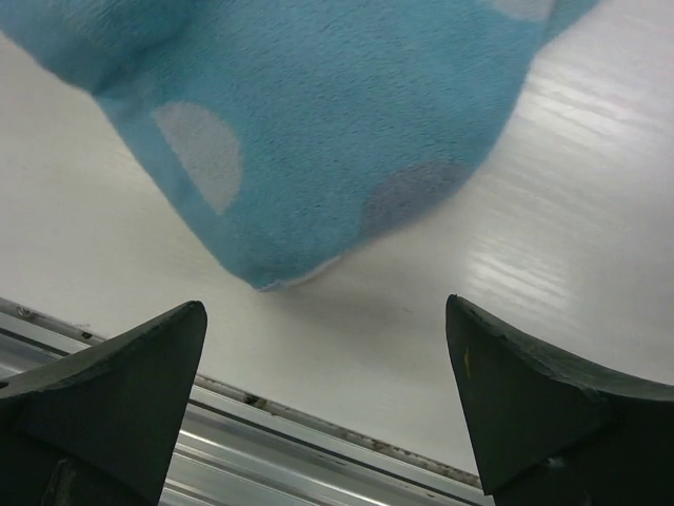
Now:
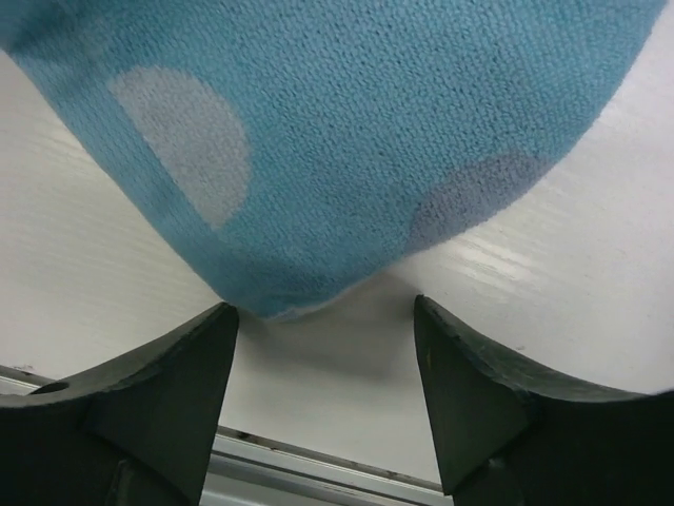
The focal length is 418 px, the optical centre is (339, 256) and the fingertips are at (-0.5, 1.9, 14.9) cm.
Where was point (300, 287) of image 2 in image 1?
[281, 261]
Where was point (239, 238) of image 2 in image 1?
[235, 221]
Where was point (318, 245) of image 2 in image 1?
[292, 228]
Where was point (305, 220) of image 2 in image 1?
[282, 209]
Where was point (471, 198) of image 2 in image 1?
[406, 195]
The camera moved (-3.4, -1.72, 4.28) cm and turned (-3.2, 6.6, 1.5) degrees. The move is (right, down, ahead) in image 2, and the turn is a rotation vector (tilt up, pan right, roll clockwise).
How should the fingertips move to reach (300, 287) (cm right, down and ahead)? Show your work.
In image 1: (281, 261)
Lens distortion: small
With the camera's turn undone = (281, 261) rotated by (3.2, -6.6, -1.5) degrees = (231, 240)
Shift in x = 231 - 300 = -69 px
Pixels from centre = 231 - 339 = -108 px
Depth = (focal length * move right - pixels from centre * move ahead) / shift = (418 * (-3.4) - (-108) * 4.28) / (-69) = (-1421.2 - (-462.24)) / (-69) = -958.96 / (-69) = 13.9 cm
Right of the camera = (x - centre x) * depth / focal length = (300 - 339) * 13.9 / 418 = -1.3 cm
Down from the camera = (y - centre y) * depth / focal length = (287 - 256) * 13.9 / 418 = 1.0 cm
From the fingertips = (right, down, depth) - fingertips = (-1.3, 1.0, 13.9) - (-0.5, 1.9, 14.9) = (-0.8, -0.9, -1.0) cm
Would the fingertips close on that exact spot? maybe
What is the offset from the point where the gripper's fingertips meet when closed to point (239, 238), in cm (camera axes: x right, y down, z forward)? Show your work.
In image 1: (235, 221)
Lens distortion: small
With the camera's turn undone = (235, 221) rotated by (3.2, -6.6, -1.5) degrees = (180, 199)
Shift in x = 180 - 239 = -59 px
Pixels from centre = 180 - 339 = -159 px
Depth = (focal length * move right - pixels from centre * move ahead) / shift = (418 * (-3.4) - (-159) * 4.28) / (-59) = (-1421.2 - (-680.52)) / (-59) = -740.68 / (-59) = 12.6 cm
Right of the camera = (x - centre x) * depth / focal length = (239 - 339) * 12.6 / 418 = -3.0 cm
Down from the camera = (y - centre y) * depth / focal length = (238 - 256) * 12.6 / 418 = -0.5 cm
From the fingertips = (right, down, depth) - fingertips = (-3.0, -0.5, 12.6) - (-0.5, 1.9, 14.9) = (-2.5, -2.4, -2.3) cm
Would the fingertips close on that exact spot? no
